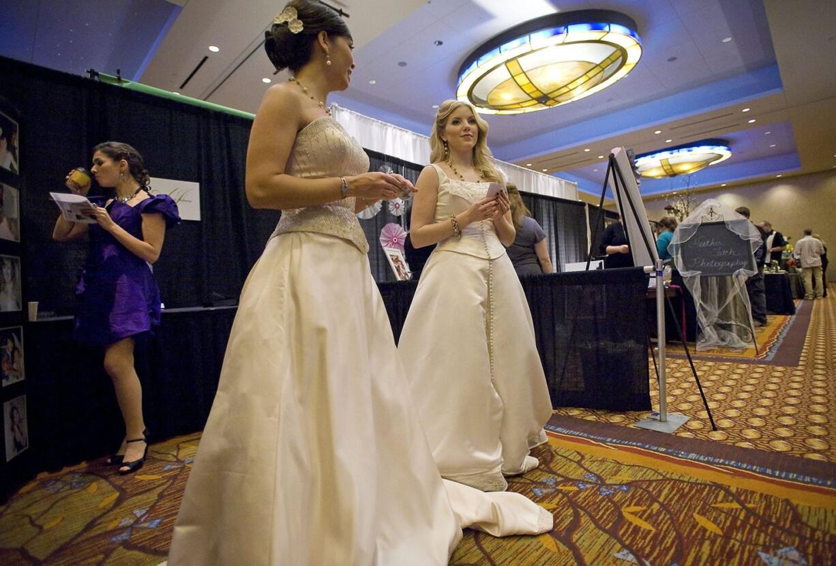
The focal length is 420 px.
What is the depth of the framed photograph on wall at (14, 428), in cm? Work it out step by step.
Endpoints: (14, 398), (16, 456)
Physical size ~ 28.8 cm
Apparent size = sqrt((16 - 14)**2 + (456 - 398)**2) = 58 px
Distance from the camera = focal length * physical size / apparent size = 420 * 28.8 / 58 = 208.6 cm
